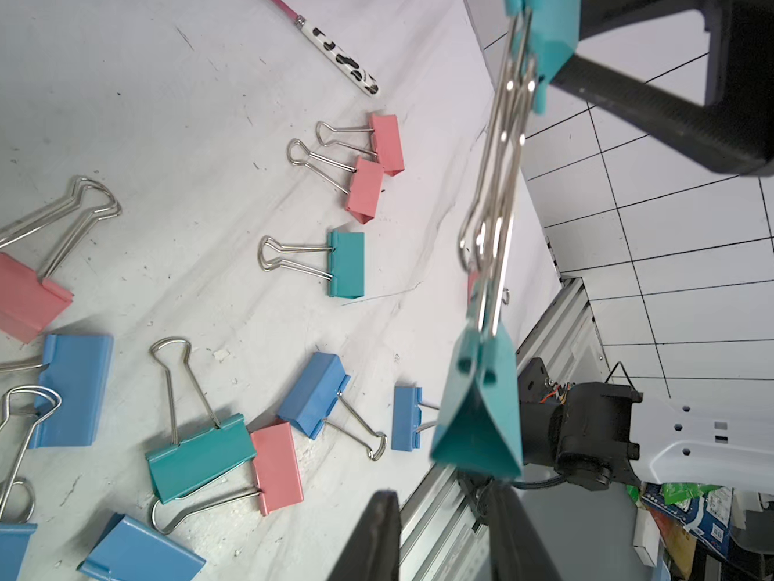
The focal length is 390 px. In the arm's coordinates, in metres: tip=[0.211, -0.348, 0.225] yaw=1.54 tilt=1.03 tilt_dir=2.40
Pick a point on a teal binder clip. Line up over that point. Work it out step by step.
Teal binder clip: at (184, 465)
Where the gripper would land: (186, 437)
Error right in the picture: about 0.000 m
Error up in the picture: about -0.014 m
Picture right, in the arm's axes = (cos(yaw), sin(yaw)) = (cos(1.54), sin(1.54)) = (0.031, 1.000)
Picture up, in the arm's axes = (-sin(yaw), cos(yaw)) = (-1.000, 0.031)
Move = error right * picture right + error up * picture up = 0.000 * (0.031, 1.000) + (-0.014) * (-1.000, 0.031) = (0.014, 0.000) m
New position = tip + move = (0.211, -0.348) + (0.014, 0.000) = (0.225, -0.348) m
Length of the move = sqrt(0.014^2 + 0.000^2) = 0.014 m
Lined up before the move (within 0.02 m)? 0.014 < 0.02, so yes
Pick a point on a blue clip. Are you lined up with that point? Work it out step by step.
Blue clip: at (75, 357)
Where the gripper would land: (186, 437)
Error right in the picture: about -0.052 m
Error up in the picture: about 0.039 m
Picture right, in the arm's axes = (cos(yaw), sin(yaw)) = (cos(1.54), sin(1.54)) = (0.031, 1.000)
Picture up, in the arm's axes = (-sin(yaw), cos(yaw)) = (-1.000, 0.031)
Move = error right * picture right + error up * picture up = -0.052 * (0.031, 1.000) + 0.039 * (-1.000, 0.031) = (-0.041, -0.051) m
New position = tip + move = (0.211, -0.348) + (-0.041, -0.051) = (0.170, -0.399) m
Length of the move = sqrt((-0.041)^2 + (-0.051)^2) = 0.065 m
Lined up (within 0.02 m)? 0.065 >= 0.02, so no
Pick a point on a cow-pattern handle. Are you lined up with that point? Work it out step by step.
Cow-pattern handle: at (312, 32)
Where the gripper would land: (186, 437)
Error right in the picture: about 0.052 m
Error up in the picture: about 0.288 m
Picture right, in the arm's axes = (cos(yaw), sin(yaw)) = (cos(1.54), sin(1.54)) = (0.031, 1.000)
Picture up, in the arm's axes = (-sin(yaw), cos(yaw)) = (-1.000, 0.031)
Move = error right * picture right + error up * picture up = 0.052 * (0.031, 1.000) + 0.288 * (-1.000, 0.031) = (-0.286, 0.061) m
New position = tip + move = (0.211, -0.348) + (-0.286, 0.061) = (-0.075, -0.287) m
Length of the move = sqrt((-0.286)^2 + 0.061^2) = 0.292 m
Lined up (within 0.02 m)? 0.292 >= 0.02, so no
